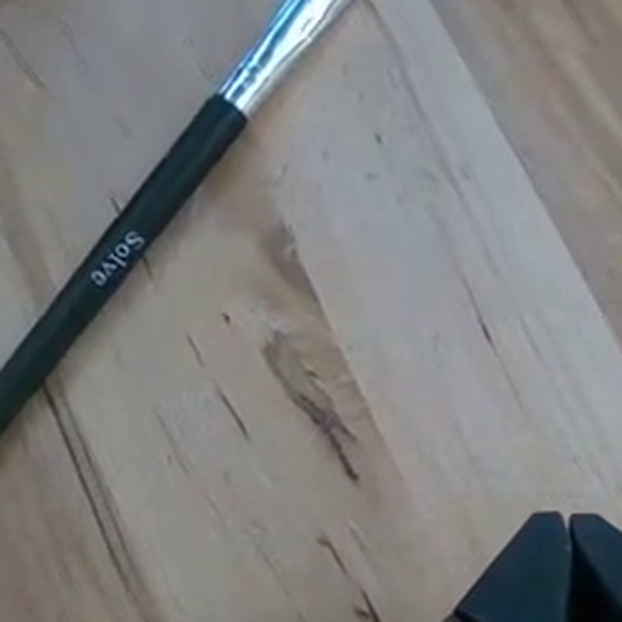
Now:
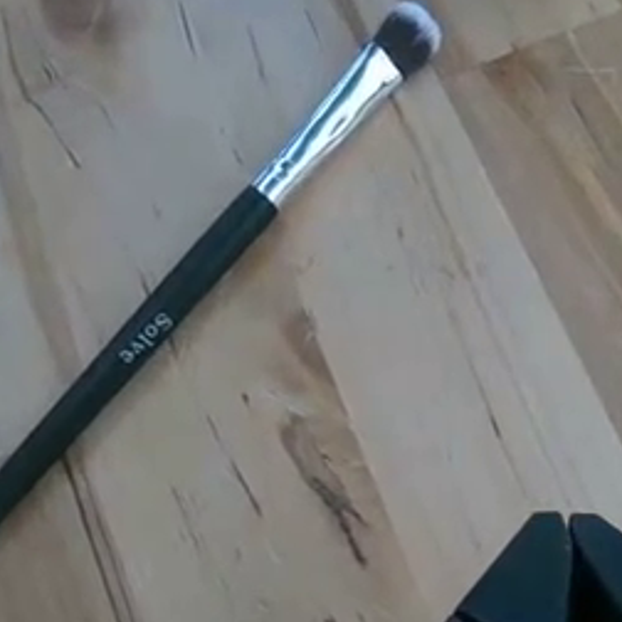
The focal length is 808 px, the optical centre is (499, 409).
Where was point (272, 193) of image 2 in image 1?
[240, 101]
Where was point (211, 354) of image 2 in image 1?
[188, 273]
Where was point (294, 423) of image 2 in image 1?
[278, 340]
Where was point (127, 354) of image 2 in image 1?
[99, 276]
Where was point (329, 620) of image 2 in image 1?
[323, 540]
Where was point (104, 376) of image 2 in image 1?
[78, 300]
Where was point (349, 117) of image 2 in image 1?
[317, 16]
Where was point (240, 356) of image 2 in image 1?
[218, 274]
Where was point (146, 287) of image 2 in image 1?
[116, 206]
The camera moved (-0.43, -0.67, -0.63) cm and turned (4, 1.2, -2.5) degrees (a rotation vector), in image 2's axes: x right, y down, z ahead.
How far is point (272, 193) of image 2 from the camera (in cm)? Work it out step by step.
In image 1: (240, 101)
Lens distortion: small
Without the rotation = (240, 101) rotated by (-4, -1.2, 2.5) degrees = (240, 151)
Shift in y = 151 - 193 = -42 px
Pixels from centre = 151 - 409 = -258 px
Depth = (focal length × move down - pixels from centre × move ahead) / shift = (808 × (-0.67) - (-258) × (-0.63)) / (-42) = (-541.36 - 162.54) / (-42) = -703.9 / (-42) = 16.8 cm
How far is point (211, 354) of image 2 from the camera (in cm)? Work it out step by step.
In image 1: (188, 273)
Lens distortion: small
Without the rotation = (188, 273) rotated by (-4, -1.2, 2.5) degrees = (177, 316)
Shift in y = 316 - 354 = -38 px
Pixels from centre = 316 - 409 = -93 px
Depth = (focal length × move down - pixels from centre × move ahead) / shift = (808 × (-0.67) - (-93) × (-0.63)) / (-38) = (-541.36 - 58.59) / (-38) = -599.95 / (-38) = 15.8 cm
